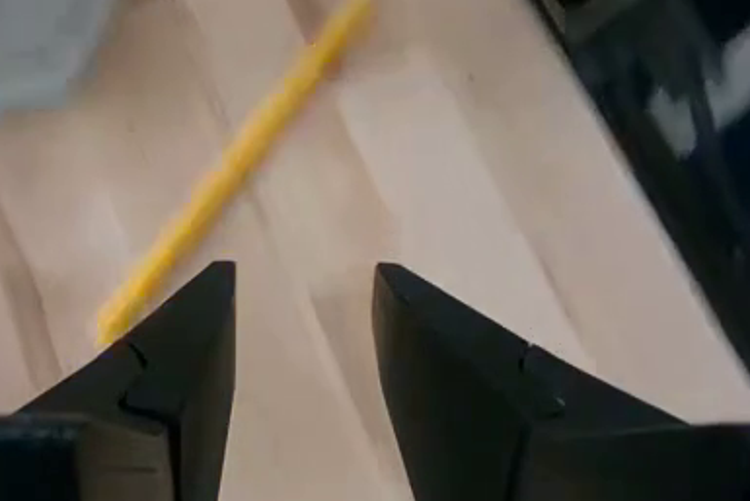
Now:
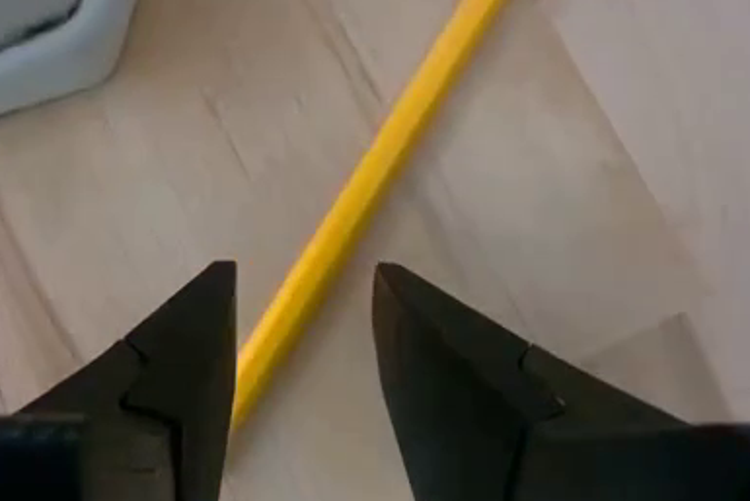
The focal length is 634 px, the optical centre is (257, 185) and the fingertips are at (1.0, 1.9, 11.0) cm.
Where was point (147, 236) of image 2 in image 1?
[83, 202]
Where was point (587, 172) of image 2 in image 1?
[350, 200]
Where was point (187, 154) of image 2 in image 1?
[113, 153]
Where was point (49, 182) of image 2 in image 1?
[22, 165]
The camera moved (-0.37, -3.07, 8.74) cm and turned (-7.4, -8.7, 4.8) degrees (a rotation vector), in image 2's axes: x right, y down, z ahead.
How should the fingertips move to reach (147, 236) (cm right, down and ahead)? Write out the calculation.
Same point in image 1: (83, 202)
Lens distortion: small
Corrected for the turn = (83, 202) rotated by (7.4, 8.7, -4.8) degrees = (181, 131)
Shift in y = 131 - 236 = -105 px
Pixels from centre = 131 - 185 = -54 px
Depth = (focal length * move down - pixels from centre * move ahead) / shift = (634 * (-3.07) - (-54) * 8.74) / (-105) = (-1946.38 - (-471.96)) / (-105) = -1474.42 / (-105) = 14.0 cm
Right of the camera = (x - centre x) * depth / focal length = (147 - 257) * 14.0 / 634 = -2.4 cm
Down from the camera = (y - centre y) * depth / focal length = (236 - 185) * 14.0 / 634 = 1.1 cm
Offset = (right, down, depth) - fingertips = (-2.4, 1.1, 14.0) - (1.0, 1.9, 11.0) = (-3.4, -0.8, 3.0) cm
Is that point where the fingertips would close? no
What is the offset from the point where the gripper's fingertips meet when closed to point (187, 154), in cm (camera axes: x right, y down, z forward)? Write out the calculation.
Same point in image 1: (113, 153)
Lens distortion: small
Corrected for the turn = (113, 153) rotated by (7.4, 8.7, -4.8) degrees = (205, 80)
Shift in y = 80 - 154 = -74 px
Pixels from centre = 80 - 185 = -105 px
Depth = (focal length * move down - pixels from centre * move ahead) / shift = (634 * (-3.07) - (-105) * 8.74) / (-74) = (-1946.38 - (-917.7)) / (-74) = -1028.68 / (-74) = 13.9 cm
Right of the camera = (x - centre x) * depth / focal length = (187 - 257) * 13.9 / 634 = -1.5 cm
Down from the camera = (y - centre y) * depth / focal length = (154 - 185) * 13.9 / 634 = -0.7 cm
Offset = (right, down, depth) - fingertips = (-1.5, -0.7, 13.9) - (1.0, 1.9, 11.0) = (-2.5, -2.6, 2.9) cm
Is that point where the fingertips would close? no
